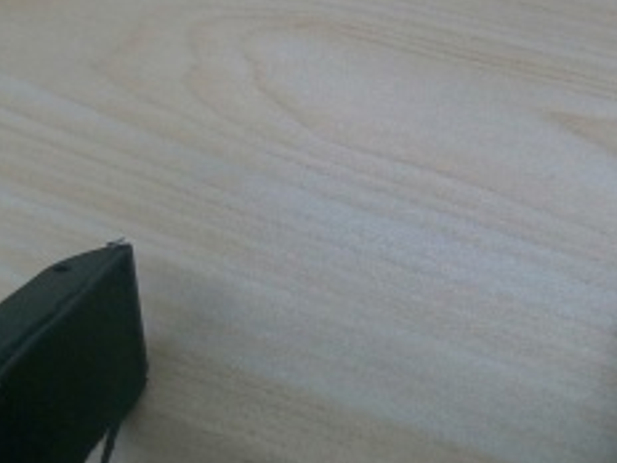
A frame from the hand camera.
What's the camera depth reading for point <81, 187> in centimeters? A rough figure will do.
That's 12 centimetres.
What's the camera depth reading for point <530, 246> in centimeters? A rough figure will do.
That's 10 centimetres.
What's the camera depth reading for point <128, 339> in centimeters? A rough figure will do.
That's 8 centimetres.
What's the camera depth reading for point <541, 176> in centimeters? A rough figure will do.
That's 11 centimetres.
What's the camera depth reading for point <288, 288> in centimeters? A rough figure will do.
That's 10 centimetres.
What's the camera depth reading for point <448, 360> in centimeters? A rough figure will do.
That's 9 centimetres.
